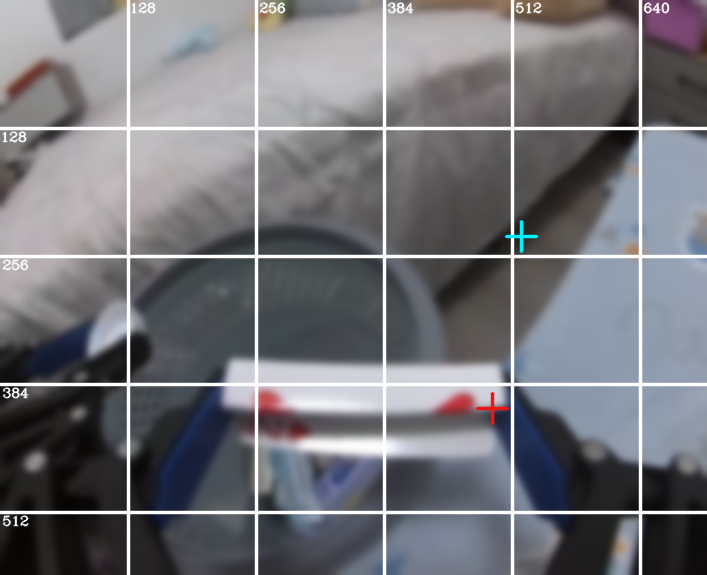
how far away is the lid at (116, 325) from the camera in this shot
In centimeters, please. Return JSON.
{"value_cm": 17.6}

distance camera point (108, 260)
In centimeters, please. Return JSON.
{"value_cm": 31.2}

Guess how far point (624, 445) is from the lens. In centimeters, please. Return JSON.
{"value_cm": 14.3}

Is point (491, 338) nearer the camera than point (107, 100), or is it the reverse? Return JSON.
{"value": "point (491, 338)"}

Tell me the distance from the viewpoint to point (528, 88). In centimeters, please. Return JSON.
{"value_cm": 52.4}

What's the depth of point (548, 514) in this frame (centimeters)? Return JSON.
{"value_cm": 6.4}

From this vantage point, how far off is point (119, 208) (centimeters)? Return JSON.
{"value_cm": 32.6}

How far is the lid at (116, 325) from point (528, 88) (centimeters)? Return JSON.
{"value_cm": 67.8}

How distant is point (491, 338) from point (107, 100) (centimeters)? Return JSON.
{"value_cm": 170.9}

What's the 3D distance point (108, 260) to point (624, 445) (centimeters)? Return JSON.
{"value_cm": 44.6}

